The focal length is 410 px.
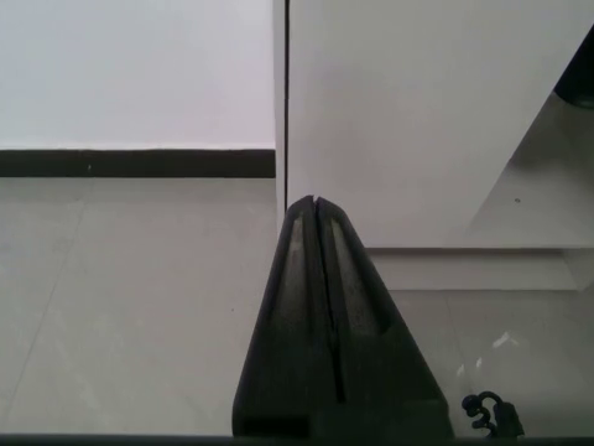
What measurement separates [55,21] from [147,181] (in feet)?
1.019

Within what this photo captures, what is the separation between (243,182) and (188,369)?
36.8cm

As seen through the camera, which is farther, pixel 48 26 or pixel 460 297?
pixel 460 297

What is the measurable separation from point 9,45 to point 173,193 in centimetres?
34.8

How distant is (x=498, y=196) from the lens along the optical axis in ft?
2.029

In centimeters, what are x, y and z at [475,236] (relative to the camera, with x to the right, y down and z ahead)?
(25.4, 1.9, 57.9)

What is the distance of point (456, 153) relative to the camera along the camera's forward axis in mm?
435

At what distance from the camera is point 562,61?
0.355 meters

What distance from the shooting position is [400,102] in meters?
0.383

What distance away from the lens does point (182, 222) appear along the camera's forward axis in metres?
0.737

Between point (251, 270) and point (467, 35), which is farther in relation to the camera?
point (251, 270)

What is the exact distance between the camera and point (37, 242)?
2.299ft

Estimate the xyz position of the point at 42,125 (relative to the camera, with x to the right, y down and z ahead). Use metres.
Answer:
(-0.464, -0.177, 0.700)

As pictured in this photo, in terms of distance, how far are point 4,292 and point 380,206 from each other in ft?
2.071

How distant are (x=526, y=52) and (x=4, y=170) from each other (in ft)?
2.886

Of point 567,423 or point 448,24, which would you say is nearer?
point 448,24

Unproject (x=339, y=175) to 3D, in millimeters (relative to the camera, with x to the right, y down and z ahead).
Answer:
(46, -54, 455)

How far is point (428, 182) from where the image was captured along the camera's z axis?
0.470m

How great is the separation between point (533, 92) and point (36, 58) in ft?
2.261

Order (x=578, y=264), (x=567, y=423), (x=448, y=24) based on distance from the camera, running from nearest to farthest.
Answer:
1. (x=448, y=24)
2. (x=567, y=423)
3. (x=578, y=264)

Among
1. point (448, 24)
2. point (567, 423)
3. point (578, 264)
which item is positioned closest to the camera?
point (448, 24)

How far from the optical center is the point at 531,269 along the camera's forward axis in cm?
70.3

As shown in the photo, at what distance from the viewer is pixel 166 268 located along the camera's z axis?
68.4 cm
